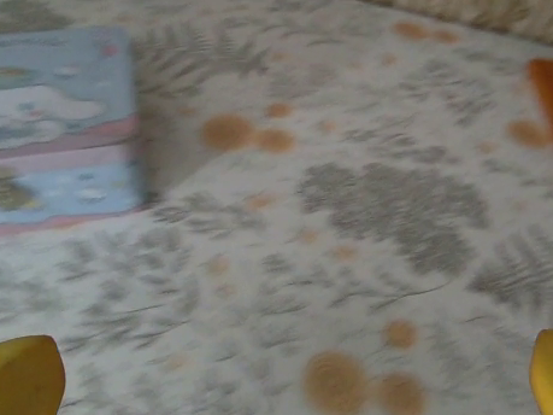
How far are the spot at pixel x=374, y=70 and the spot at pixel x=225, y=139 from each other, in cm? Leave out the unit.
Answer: 18.1
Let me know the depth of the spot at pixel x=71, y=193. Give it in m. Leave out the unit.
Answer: 0.315
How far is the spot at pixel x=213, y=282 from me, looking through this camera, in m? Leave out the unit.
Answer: 0.321
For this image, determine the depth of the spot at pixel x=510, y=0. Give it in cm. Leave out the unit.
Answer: 51.5
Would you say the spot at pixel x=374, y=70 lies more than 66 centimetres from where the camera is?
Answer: no
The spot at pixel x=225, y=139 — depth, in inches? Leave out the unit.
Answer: 15.7
